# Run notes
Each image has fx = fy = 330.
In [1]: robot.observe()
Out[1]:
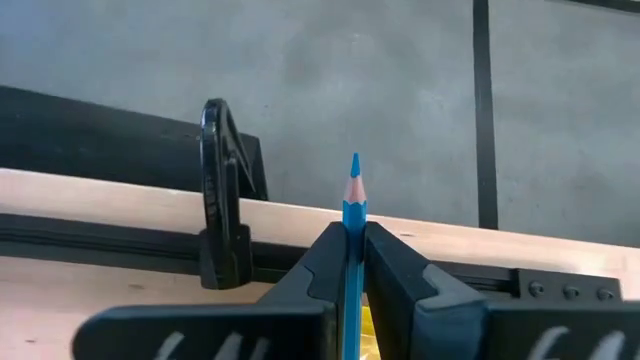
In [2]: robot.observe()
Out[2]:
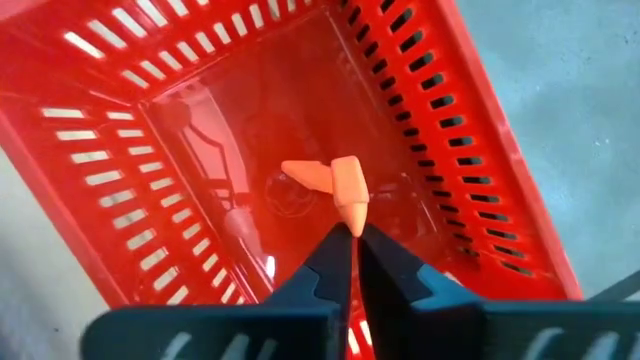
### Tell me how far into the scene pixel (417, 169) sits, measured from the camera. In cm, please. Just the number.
14.7

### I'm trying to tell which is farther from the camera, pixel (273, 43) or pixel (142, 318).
pixel (273, 43)

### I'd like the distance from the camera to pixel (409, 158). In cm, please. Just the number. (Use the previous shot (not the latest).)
108.2

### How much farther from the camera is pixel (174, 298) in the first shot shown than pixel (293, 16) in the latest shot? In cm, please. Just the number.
3.7

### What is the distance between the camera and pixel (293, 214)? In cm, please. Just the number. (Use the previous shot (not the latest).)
18.4

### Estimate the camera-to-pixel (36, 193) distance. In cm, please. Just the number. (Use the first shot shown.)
17.3

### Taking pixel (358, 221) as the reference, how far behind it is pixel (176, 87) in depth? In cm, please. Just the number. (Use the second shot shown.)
3.7

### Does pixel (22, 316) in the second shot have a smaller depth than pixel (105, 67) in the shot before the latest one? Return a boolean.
true

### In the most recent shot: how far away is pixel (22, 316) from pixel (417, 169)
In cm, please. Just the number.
17.9

